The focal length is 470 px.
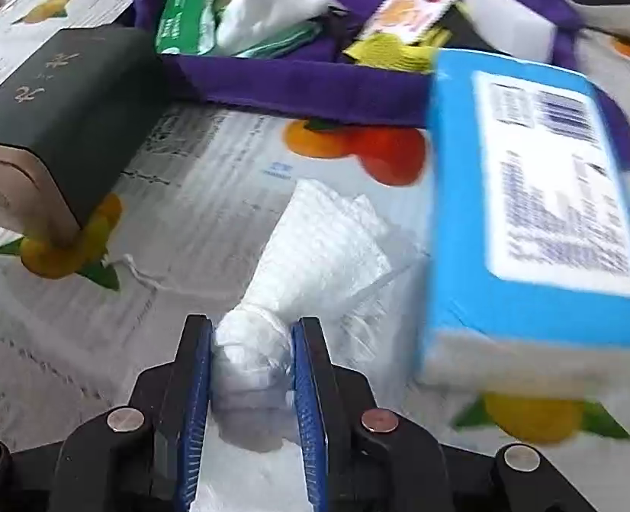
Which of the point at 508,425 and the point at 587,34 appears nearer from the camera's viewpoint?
the point at 508,425

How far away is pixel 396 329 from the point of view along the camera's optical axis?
199 millimetres

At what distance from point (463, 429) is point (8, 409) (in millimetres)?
194

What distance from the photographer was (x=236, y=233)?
228 millimetres

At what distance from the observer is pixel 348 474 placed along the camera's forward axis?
7.1 cm

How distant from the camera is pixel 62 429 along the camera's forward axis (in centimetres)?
16.8

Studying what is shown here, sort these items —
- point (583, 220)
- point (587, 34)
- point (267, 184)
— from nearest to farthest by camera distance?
point (583, 220)
point (267, 184)
point (587, 34)

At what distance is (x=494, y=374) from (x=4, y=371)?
0.687 ft

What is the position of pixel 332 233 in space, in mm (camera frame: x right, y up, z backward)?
(5, 6, -137)

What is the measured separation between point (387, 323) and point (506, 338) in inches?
2.73

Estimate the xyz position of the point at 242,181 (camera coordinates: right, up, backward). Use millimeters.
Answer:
(-39, 40, -248)

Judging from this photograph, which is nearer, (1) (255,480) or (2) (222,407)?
(2) (222,407)

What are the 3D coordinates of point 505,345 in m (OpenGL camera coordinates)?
(0.061, -0.029, -0.141)

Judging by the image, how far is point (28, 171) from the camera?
17.7 cm

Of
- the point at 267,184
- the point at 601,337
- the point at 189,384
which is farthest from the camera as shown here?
the point at 267,184

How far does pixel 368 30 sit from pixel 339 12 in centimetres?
3.5

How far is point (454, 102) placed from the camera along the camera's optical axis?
0.640ft

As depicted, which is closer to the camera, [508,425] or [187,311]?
[508,425]

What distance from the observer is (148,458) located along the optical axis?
71mm

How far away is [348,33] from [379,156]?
11.6 centimetres

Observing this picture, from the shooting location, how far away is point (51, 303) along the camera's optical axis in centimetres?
20.2

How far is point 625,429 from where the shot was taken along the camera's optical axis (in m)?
0.166

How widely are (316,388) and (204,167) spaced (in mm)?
193
